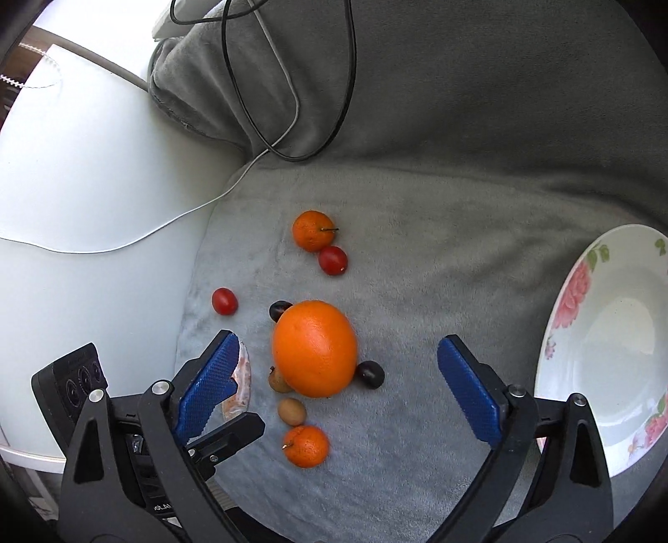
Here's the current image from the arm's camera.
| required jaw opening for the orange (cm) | 6.2 |
